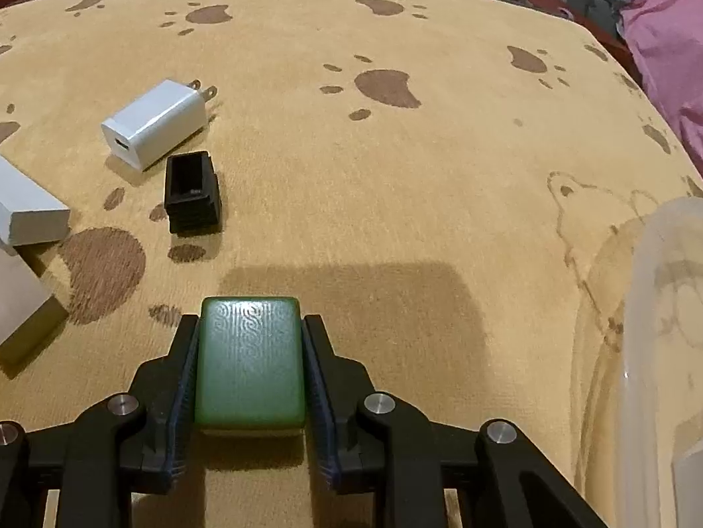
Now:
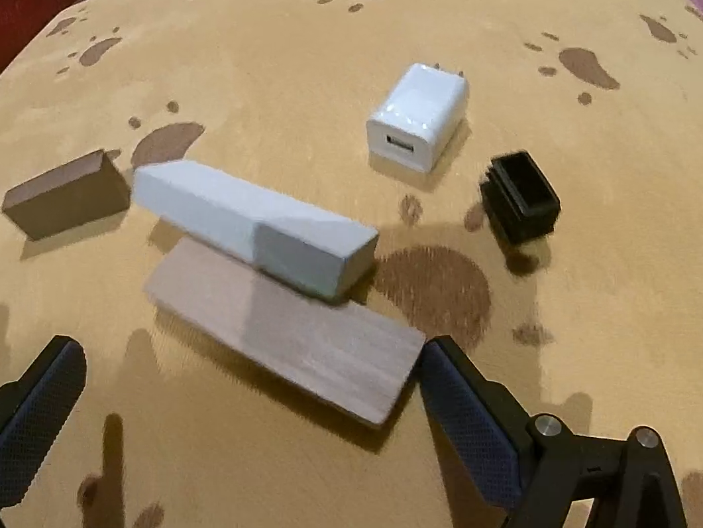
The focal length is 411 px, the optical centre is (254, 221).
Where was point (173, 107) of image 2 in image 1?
[10, 109]
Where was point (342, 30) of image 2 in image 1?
[160, 51]
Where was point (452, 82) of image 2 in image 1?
[186, 95]
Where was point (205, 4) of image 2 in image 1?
[80, 23]
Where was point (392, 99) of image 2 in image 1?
[127, 107]
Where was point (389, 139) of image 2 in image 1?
[117, 141]
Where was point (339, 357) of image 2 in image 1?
out of view
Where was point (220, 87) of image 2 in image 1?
[45, 95]
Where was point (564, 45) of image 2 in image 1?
[373, 67]
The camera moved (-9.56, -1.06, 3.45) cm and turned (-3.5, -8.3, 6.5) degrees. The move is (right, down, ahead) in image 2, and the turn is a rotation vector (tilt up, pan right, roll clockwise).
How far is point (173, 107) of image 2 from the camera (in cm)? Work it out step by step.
Match in image 1: (10, 109)
Lens distortion: too large to triangulate
Depth ≈ 22.0 cm
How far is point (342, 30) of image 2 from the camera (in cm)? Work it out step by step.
Match in image 1: (160, 51)
Lens distortion: too large to triangulate
Depth ≈ 22.8 cm
